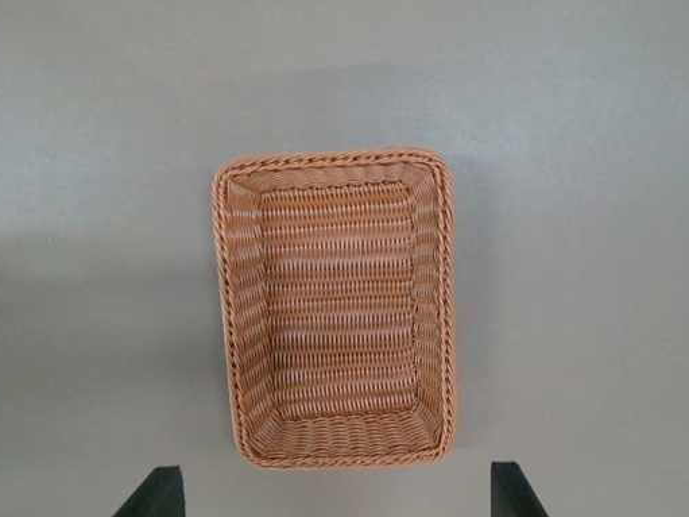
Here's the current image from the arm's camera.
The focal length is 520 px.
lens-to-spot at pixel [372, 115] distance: 23.0 in
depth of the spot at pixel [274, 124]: 23.4 in
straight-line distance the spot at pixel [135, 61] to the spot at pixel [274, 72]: 6.1 in
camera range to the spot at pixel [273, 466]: 23.0 in
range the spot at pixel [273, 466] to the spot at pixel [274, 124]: 15.1 in
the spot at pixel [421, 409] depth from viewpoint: 24.1 in
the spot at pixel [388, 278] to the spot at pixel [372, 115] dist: 7.2 in
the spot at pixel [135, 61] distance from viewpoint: 23.5 in
